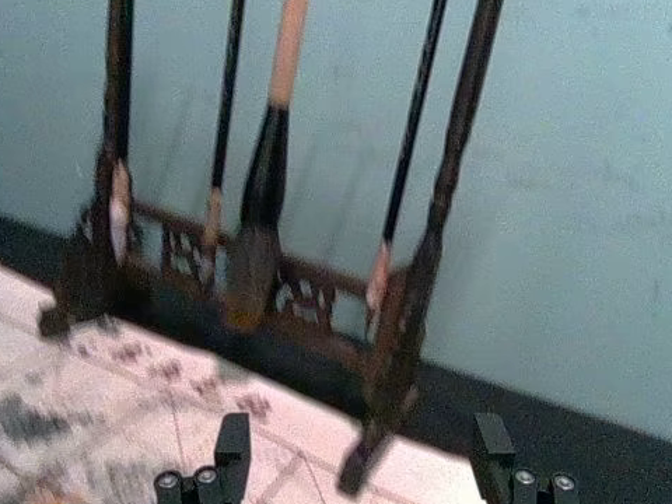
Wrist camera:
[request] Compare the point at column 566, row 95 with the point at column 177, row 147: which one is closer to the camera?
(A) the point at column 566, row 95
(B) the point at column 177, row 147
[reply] (A)
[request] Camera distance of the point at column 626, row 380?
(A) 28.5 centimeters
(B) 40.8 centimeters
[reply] (B)
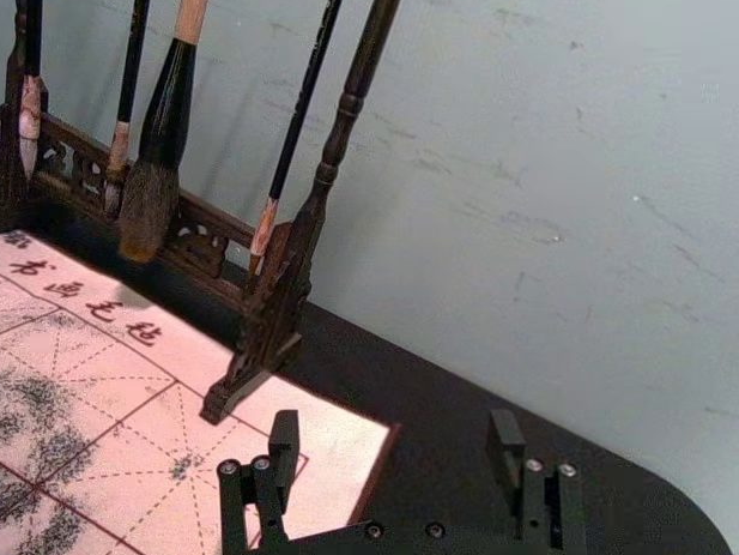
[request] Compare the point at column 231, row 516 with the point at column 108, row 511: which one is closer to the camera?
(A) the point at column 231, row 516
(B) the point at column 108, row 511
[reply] (A)
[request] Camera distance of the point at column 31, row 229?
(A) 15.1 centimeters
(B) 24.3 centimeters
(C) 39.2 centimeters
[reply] (C)
